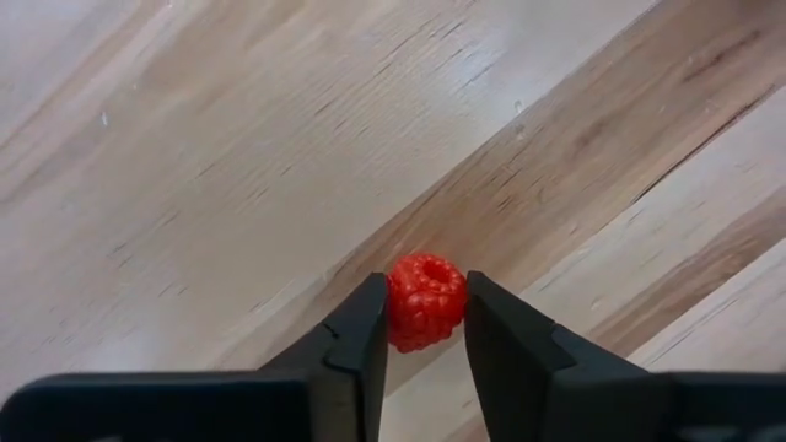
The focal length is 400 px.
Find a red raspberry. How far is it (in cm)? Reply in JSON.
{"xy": [428, 295], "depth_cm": 10.1}
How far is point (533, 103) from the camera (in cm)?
11.4
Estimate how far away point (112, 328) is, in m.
0.12
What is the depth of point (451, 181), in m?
0.12
